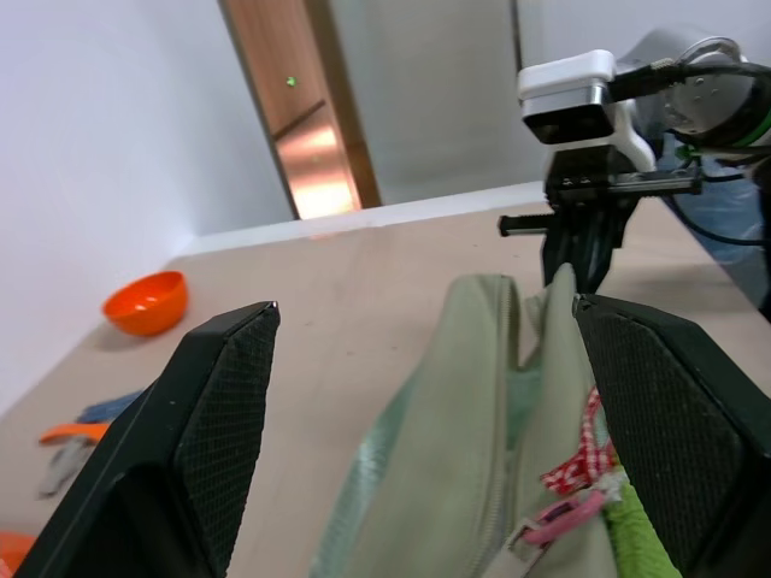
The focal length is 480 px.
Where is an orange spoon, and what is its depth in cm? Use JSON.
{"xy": [81, 428], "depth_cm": 45.1}
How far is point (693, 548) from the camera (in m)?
0.066
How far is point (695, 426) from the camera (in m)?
0.064
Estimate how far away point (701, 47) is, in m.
0.287
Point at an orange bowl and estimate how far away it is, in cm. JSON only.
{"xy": [151, 313], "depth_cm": 58.6}
